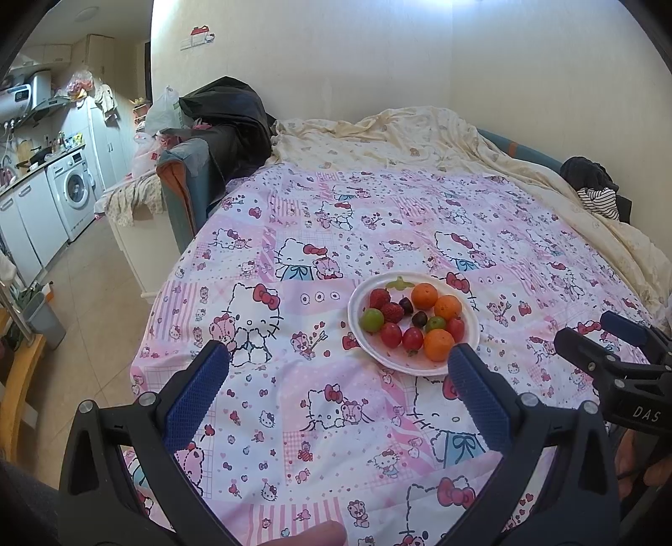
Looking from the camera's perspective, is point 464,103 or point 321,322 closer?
point 321,322

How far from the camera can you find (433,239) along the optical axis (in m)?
0.54

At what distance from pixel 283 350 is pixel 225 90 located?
4.356 ft

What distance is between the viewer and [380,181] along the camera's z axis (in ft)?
2.66

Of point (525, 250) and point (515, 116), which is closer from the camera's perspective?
point (525, 250)

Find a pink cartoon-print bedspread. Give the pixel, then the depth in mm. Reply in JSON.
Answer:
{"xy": [294, 420], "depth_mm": 235}

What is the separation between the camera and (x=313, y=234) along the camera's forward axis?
20.71 inches

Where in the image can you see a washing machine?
[76, 193]

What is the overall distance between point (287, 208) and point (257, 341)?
1.156ft

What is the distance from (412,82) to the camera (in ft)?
4.64

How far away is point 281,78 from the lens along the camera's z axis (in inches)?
49.58

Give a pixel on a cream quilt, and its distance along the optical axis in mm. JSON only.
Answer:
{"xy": [420, 135], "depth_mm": 1324}

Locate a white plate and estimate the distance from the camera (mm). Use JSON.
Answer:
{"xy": [360, 336], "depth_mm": 326}

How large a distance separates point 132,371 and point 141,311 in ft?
3.23

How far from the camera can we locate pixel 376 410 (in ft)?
0.85

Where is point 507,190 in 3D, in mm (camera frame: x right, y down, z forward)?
(685, -318, 850)

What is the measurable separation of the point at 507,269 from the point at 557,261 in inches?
8.12

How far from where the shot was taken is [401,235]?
553 millimetres

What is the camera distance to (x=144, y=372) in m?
0.23

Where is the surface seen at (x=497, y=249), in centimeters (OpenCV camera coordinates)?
(36.3, -4.5, 51.0)

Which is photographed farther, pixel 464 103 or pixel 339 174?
pixel 464 103
